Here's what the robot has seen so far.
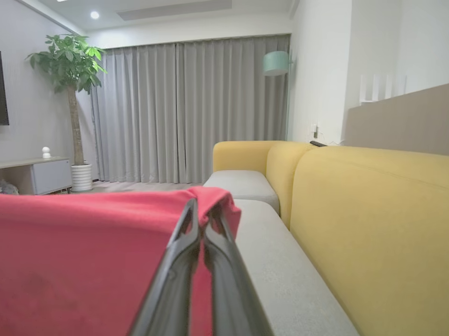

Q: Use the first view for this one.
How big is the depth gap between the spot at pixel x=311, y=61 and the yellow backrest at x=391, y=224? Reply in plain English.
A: The gap is 1.75 meters.
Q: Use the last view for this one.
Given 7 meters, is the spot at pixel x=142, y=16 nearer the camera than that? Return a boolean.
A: true
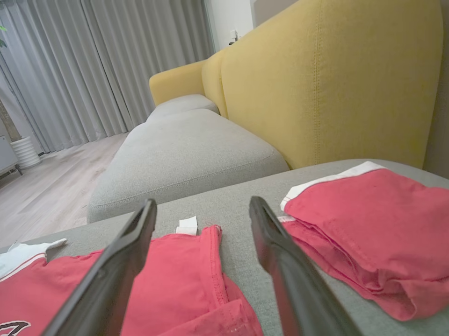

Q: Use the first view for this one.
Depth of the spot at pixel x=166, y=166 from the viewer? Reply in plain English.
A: Somewhere near 3.59 meters.
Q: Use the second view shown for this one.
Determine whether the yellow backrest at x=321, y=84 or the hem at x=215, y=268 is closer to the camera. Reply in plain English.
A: The hem is the nearer one.
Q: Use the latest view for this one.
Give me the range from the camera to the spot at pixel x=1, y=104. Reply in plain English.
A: Estimated at 2.53 meters.
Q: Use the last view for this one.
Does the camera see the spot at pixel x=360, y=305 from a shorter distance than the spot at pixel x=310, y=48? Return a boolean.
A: true
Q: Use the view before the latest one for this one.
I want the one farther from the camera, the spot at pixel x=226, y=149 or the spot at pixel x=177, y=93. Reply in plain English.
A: The spot at pixel x=177, y=93 sits farther back.
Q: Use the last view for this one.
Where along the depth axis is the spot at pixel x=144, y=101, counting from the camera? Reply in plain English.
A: I'd estimate 3.46 meters.
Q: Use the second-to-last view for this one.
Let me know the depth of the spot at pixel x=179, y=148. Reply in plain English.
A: 3.54 meters.
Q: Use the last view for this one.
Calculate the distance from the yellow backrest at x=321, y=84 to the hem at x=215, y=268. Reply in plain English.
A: I get 0.45 meters.
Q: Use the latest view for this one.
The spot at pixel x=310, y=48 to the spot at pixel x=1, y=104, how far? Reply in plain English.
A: About 3.57 meters.
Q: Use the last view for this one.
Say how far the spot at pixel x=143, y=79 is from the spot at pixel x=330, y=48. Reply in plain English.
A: They're about 3.37 meters apart.
